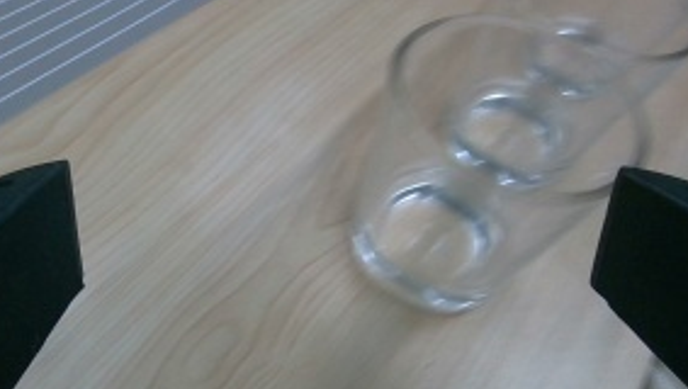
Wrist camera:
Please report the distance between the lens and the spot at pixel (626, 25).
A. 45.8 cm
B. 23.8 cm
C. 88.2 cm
B
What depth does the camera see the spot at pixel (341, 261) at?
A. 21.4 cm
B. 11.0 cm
A
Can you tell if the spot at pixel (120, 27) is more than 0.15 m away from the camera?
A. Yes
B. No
A
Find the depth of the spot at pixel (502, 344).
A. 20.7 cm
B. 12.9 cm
A
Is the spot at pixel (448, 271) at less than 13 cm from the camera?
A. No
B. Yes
A
